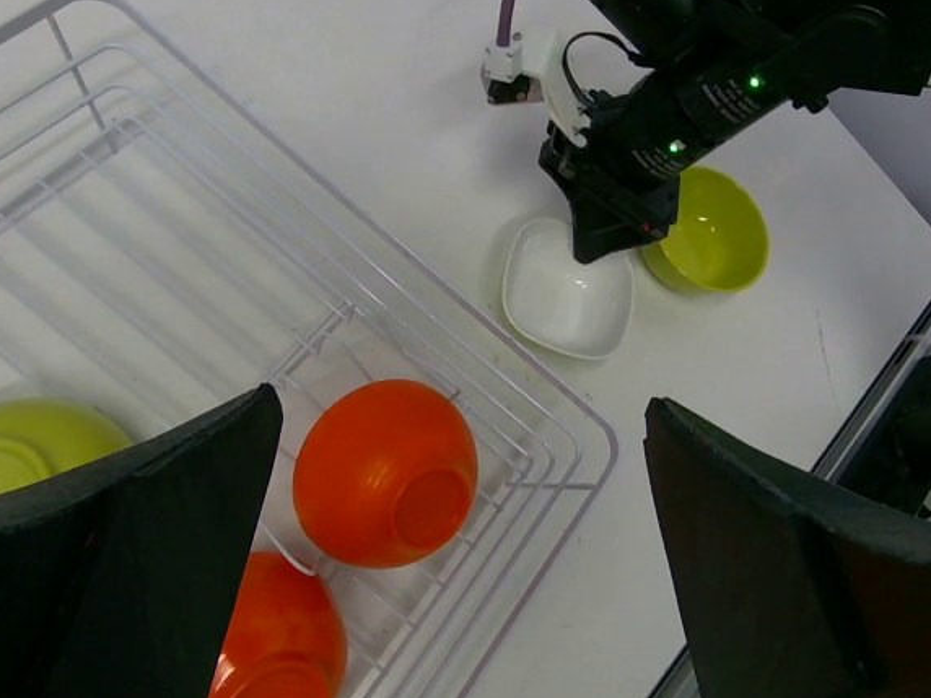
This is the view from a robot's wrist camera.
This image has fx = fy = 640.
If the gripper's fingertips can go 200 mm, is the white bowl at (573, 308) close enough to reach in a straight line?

No.

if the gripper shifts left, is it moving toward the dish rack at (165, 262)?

Yes.

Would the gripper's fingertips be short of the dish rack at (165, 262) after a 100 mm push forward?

Yes.

